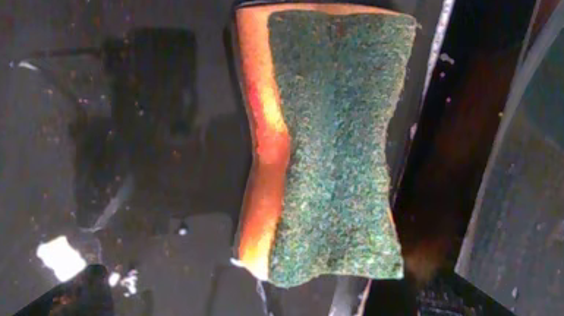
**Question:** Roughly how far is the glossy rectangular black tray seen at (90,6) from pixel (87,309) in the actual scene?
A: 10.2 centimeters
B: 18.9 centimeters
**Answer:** A

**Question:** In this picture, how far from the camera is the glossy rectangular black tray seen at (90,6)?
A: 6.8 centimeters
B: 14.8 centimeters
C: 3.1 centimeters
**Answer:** B

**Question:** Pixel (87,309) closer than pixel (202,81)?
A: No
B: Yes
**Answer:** B

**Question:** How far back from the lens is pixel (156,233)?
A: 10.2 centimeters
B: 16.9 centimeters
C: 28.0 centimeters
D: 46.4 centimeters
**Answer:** B

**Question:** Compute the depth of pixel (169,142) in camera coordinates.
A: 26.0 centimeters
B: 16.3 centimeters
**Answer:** B

